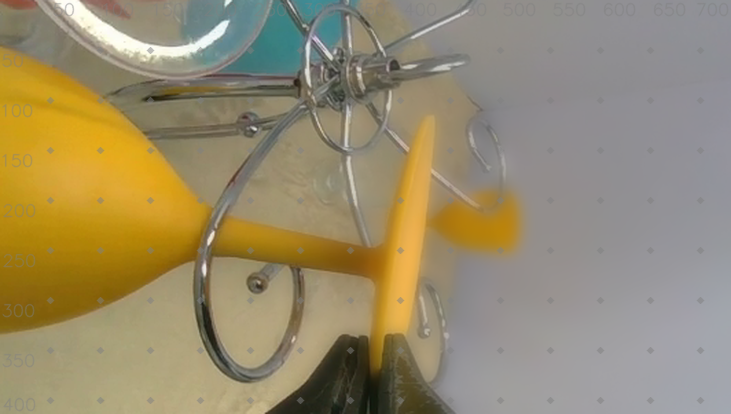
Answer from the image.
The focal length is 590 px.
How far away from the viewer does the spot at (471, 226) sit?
76.1 centimeters.

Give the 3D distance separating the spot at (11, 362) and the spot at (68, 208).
35.8 centimeters.

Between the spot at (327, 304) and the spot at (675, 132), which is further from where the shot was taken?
The spot at (675, 132).

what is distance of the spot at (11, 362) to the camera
42.8 centimeters.

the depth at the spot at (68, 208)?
14.1 centimeters.

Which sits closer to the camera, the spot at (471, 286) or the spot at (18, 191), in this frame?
The spot at (18, 191).

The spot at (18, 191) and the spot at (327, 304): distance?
59.0 centimeters.

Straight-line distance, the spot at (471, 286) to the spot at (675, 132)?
41.1 centimeters.

